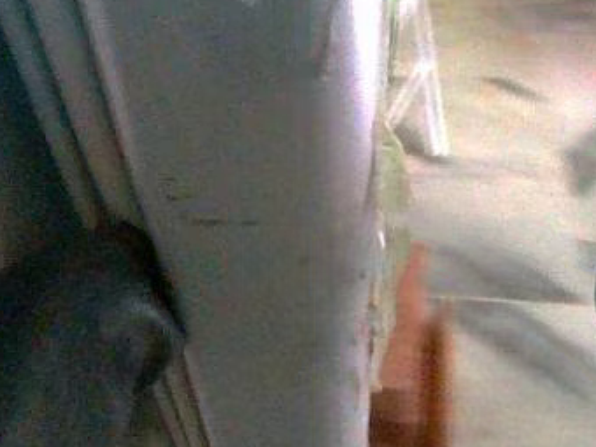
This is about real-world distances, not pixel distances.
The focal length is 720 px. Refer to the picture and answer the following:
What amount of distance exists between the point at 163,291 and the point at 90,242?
1.7cm

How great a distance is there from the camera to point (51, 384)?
6.9 cm

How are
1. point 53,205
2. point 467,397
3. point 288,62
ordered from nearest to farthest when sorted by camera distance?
point 288,62 < point 53,205 < point 467,397

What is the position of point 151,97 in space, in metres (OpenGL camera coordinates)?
(-0.015, 0.013, -0.073)

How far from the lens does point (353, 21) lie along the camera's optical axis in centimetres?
6.9

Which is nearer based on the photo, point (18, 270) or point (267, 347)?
point (18, 270)

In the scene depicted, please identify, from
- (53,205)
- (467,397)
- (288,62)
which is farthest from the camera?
(467,397)

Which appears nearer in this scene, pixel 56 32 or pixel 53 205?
pixel 56 32

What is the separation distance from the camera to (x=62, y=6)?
2.75 inches

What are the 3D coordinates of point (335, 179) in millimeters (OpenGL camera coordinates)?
(4, 5, -80)

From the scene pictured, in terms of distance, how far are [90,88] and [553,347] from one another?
989 mm

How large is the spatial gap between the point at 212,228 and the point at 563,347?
979mm

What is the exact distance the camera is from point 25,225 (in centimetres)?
9.4

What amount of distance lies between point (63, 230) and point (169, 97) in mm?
31

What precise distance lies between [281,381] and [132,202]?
0.04 meters

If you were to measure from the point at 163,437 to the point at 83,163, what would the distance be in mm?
80

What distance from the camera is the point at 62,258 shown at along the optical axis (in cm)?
7.6

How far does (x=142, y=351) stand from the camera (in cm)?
8.3

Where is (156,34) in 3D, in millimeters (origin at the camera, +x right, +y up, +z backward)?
(-13, 18, -69)

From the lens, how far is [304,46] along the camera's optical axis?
0.225 ft

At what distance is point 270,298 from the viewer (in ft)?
0.30

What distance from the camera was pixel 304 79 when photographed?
2.79 inches

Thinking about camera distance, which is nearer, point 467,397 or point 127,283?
point 127,283
